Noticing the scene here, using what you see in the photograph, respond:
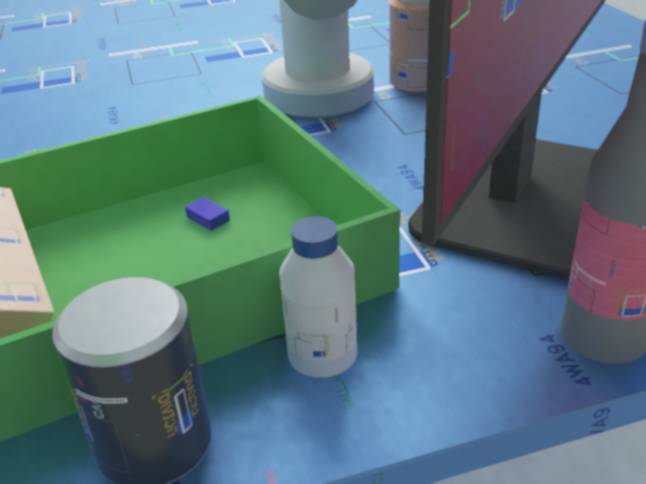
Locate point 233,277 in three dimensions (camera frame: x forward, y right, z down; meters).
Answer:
(0.502, -0.062, 0.025)

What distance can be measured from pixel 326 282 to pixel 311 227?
0.122 feet

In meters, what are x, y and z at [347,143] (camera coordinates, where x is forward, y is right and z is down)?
(0.804, 0.027, -0.109)

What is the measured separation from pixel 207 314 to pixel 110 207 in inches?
10.02

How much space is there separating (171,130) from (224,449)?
35.1cm

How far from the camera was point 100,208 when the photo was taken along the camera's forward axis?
2.326 ft

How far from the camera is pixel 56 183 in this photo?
675 mm

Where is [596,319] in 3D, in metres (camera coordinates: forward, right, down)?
(0.492, 0.185, 0.052)

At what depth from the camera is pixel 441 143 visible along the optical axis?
0.399 m

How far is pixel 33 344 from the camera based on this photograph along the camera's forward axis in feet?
1.485

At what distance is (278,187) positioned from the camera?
2.384 feet

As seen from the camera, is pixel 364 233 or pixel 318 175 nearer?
pixel 364 233

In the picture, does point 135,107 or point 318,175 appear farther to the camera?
point 135,107

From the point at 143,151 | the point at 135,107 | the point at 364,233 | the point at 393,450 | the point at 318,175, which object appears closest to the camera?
the point at 393,450

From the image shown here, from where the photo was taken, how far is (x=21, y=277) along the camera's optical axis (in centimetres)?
50.3

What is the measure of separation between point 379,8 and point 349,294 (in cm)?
83.5

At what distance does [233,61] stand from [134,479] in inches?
28.46

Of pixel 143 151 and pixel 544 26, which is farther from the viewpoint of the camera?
pixel 143 151

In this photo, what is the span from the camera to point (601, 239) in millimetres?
462

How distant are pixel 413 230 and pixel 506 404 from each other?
0.203 meters

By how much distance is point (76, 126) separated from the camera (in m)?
0.877

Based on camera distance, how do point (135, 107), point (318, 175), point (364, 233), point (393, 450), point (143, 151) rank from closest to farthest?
point (393, 450)
point (364, 233)
point (318, 175)
point (143, 151)
point (135, 107)

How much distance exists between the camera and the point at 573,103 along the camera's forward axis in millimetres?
861
